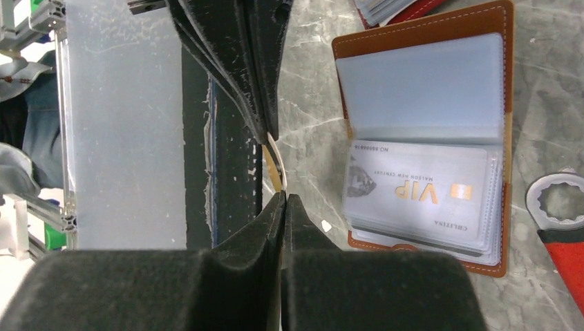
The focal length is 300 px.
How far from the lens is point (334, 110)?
242 mm

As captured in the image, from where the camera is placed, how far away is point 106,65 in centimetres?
48.0

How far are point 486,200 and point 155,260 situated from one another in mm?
186

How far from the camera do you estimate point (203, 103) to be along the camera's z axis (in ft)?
1.09

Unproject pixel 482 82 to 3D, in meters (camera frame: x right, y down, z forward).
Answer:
(0.099, -0.043, 0.151)

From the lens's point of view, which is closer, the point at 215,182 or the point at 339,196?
the point at 339,196

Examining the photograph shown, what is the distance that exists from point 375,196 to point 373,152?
1.22 inches

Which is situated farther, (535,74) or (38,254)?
(38,254)

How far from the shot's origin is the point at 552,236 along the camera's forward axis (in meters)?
0.15

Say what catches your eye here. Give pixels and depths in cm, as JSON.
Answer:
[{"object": "holder", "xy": [507, 103], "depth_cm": 15.8}, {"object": "vip card", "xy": [413, 189], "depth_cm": 19.3}]

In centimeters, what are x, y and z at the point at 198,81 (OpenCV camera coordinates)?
(-10.4, -9.4, 33.7)

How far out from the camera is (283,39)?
13.4 centimetres

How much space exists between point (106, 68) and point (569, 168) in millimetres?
574

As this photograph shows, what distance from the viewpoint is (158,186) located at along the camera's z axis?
1.323ft

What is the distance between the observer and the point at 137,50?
41.6 centimetres

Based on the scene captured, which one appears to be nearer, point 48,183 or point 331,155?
point 331,155

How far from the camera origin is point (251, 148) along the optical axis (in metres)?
0.30

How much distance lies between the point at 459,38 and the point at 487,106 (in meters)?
0.04
